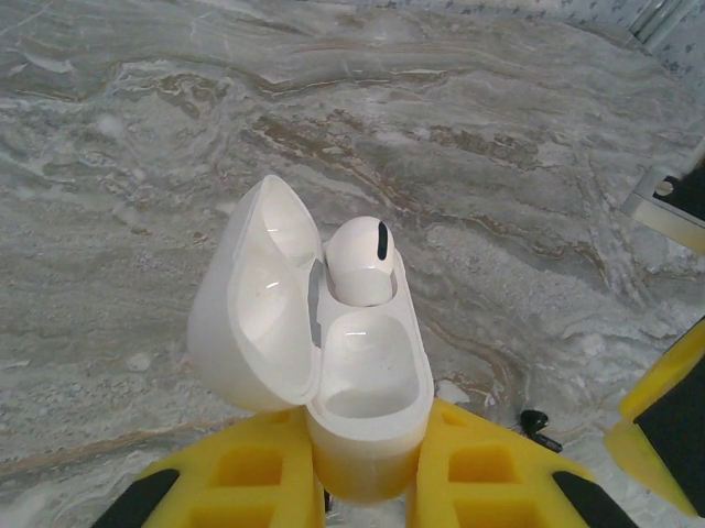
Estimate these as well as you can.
Input: How far are the surface at (120, 464) and the surface at (326, 318) from each other? Round it.
Output: The surface at (120, 464) and the surface at (326, 318) are 18 cm apart.
Input: How far are the surface at (496, 248) and the surface at (403, 442) from each other? Round it.
Output: The surface at (496, 248) and the surface at (403, 442) are 30 cm apart.
Input: How far are the surface at (293, 382) and the surface at (42, 233) from each other? Round it.
Output: The surface at (293, 382) and the surface at (42, 233) are 25 cm apart.
Input: The surface at (293, 382) or the surface at (120, 464): which one is farther away from the camera?
Output: Of the surface at (293, 382) and the surface at (120, 464), the more distant from the viewpoint is the surface at (120, 464).
Input: Find the distance between the surface at (496, 248) and the camera. Round it.
Output: The distance between the lens and the surface at (496, 248) is 34 cm.
Input: The surface at (54, 370) or the surface at (326, 318), farther from camera?
Output: Comparing how far the surface at (54, 370) and the surface at (326, 318) are from the camera, the farther is the surface at (54, 370).
Input: Which is further off, the surface at (403, 442) or the surface at (42, 233)?
Output: Of the two, the surface at (403, 442) and the surface at (42, 233), the farther is the surface at (42, 233).
